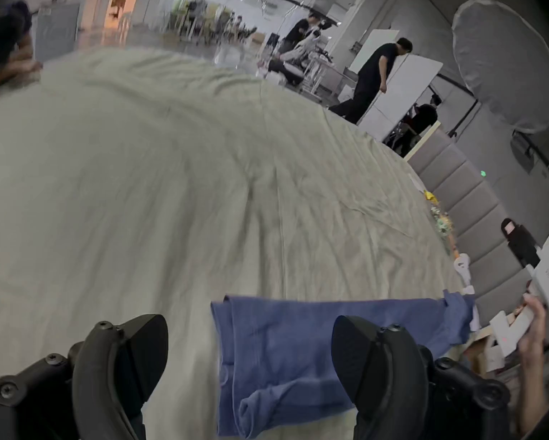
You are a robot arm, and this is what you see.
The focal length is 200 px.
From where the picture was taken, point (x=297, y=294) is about 0.215 metres away.
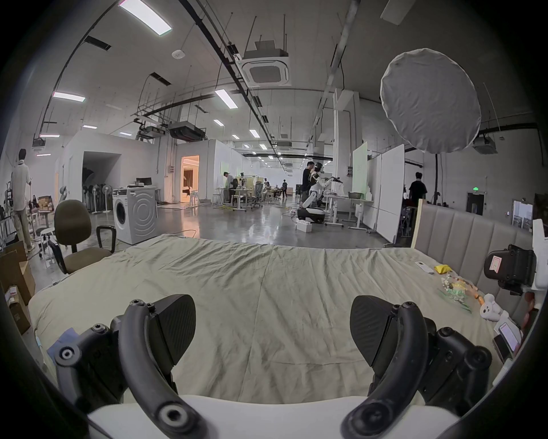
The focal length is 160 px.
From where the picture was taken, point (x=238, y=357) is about 0.272 metres away.
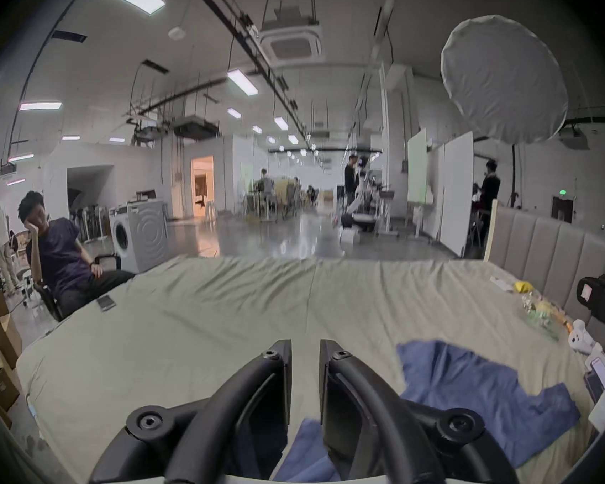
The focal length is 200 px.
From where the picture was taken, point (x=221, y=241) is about 3.641 metres away.
